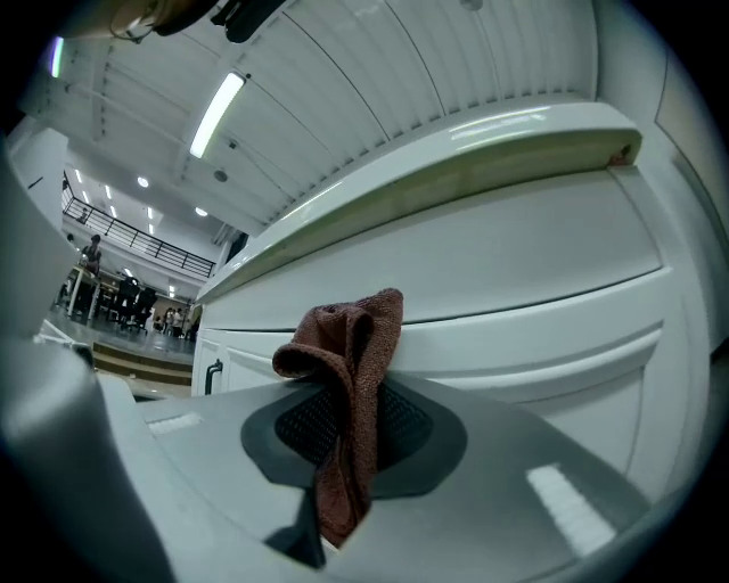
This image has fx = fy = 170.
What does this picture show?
It shows a fisheye view of a gripper with a brownish-red cloth in front of white cabinets in a large indoor space.
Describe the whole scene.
A wide, fisheye view looks past a gripper holding a crumpled piece of fabric in front of white cabinetry with panelled fronts. Above is a white ribbed ceiling with bright strip lights. On the left, a large open room stretches away, with people, chairs and a railed upper level in the distance.
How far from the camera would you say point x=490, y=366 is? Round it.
Point x=490, y=366 appears at a camera distance of 0.08 meters.
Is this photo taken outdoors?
No, it is indoors.
